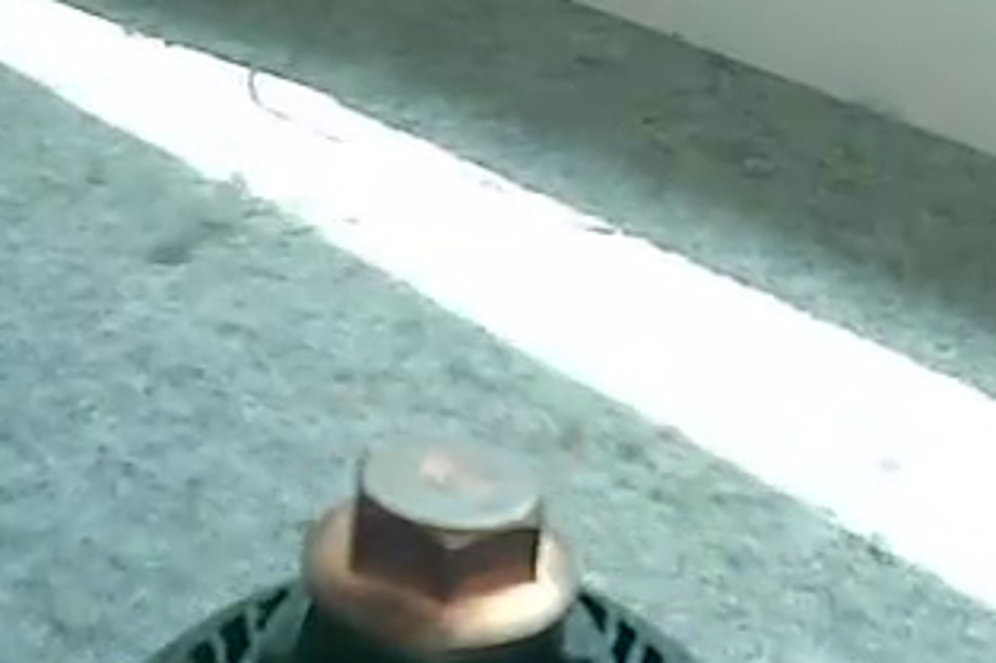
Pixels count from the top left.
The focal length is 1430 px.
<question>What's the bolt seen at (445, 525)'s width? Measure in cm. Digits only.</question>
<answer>1.4</answer>
